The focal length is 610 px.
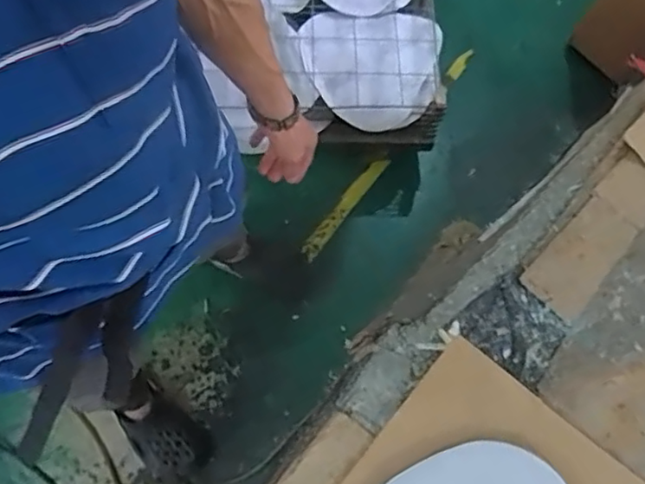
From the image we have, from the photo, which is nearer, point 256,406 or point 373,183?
point 256,406

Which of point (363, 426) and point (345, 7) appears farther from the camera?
point (345, 7)

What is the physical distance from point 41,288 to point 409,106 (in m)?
1.107

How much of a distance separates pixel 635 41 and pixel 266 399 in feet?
4.321

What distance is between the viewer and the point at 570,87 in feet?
5.656

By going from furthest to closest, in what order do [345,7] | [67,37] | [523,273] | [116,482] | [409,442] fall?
[345,7]
[116,482]
[523,273]
[409,442]
[67,37]

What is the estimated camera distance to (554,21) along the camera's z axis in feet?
5.949

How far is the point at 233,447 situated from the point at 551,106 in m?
1.234

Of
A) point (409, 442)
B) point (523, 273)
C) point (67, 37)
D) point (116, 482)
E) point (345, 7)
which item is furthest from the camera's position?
point (345, 7)

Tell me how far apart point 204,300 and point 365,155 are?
0.553m

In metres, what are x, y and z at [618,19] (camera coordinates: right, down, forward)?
(0.809, -0.608, 1.626)

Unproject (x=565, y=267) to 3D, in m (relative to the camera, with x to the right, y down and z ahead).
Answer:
(0.306, 0.031, 0.754)

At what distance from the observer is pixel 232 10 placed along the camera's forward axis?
536 millimetres

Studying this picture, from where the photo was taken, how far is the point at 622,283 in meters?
0.740

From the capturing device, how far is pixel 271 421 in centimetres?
137.6

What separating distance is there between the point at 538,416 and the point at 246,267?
0.919 m

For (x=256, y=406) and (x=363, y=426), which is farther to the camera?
(x=256, y=406)

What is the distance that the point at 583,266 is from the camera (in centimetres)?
75.7

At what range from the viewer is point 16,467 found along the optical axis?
1.316m

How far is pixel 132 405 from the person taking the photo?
4.162ft

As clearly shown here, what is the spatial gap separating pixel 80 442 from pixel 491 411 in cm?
100.7

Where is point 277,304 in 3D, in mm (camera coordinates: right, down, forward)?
(-106, 148, 1465)

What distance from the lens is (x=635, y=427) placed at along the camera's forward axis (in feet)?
2.235
